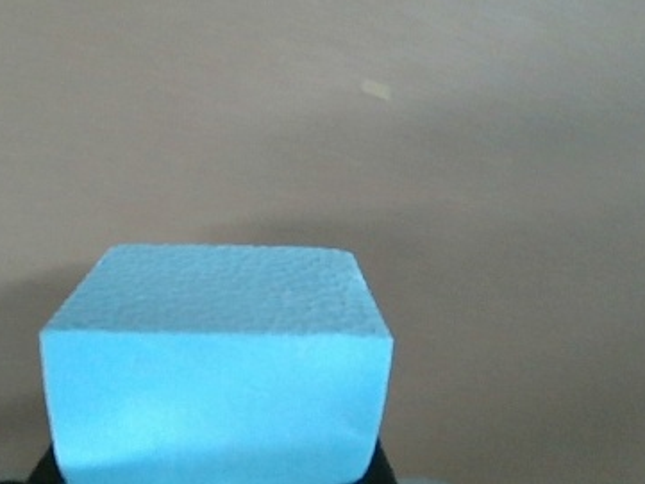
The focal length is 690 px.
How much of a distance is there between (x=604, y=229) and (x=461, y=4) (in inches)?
4.16

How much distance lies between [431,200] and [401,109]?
36 millimetres

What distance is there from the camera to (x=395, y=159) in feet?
0.833

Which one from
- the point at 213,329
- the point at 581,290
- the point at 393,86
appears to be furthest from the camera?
the point at 581,290

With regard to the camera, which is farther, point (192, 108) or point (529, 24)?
point (529, 24)

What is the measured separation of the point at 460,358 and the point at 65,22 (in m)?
0.184

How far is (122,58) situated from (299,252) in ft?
0.341

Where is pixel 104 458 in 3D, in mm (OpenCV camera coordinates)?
(-37, 37, 116)

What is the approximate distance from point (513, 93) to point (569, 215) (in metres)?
0.053

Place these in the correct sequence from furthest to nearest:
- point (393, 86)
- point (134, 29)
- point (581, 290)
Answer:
1. point (581, 290)
2. point (393, 86)
3. point (134, 29)

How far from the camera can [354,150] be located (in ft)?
0.813

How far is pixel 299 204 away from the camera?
24.2 cm

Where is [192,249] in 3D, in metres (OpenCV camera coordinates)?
(-0.030, 0.002, 0.157)

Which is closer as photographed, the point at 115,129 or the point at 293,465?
the point at 293,465

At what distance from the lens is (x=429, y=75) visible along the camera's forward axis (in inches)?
10.06

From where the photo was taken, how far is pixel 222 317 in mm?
120

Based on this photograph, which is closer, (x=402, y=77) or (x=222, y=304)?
(x=222, y=304)

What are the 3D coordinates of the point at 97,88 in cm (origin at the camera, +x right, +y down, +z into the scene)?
(-7.4, -5.0, 21.9)

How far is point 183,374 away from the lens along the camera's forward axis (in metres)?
0.114

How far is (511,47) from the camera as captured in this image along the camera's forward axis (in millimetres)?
264

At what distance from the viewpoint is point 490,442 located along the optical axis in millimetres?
273

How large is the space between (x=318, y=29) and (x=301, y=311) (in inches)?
5.62

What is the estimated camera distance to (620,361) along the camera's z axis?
29.0 centimetres
